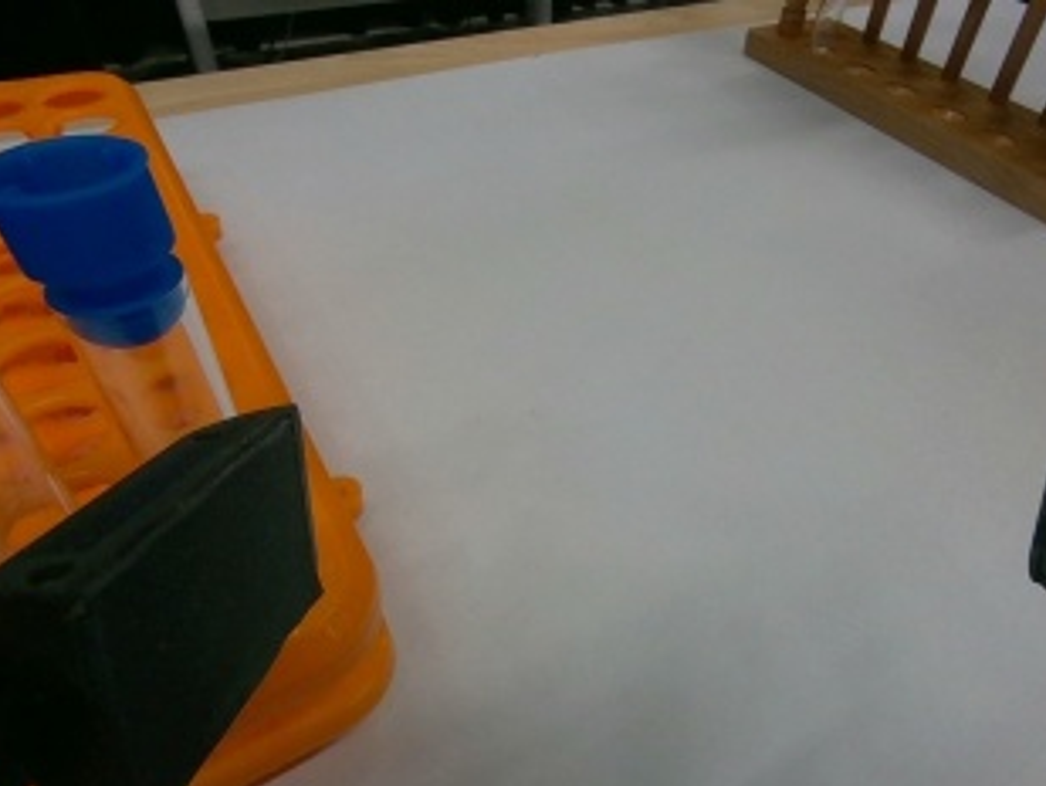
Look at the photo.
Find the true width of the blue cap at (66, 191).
1.5 cm.
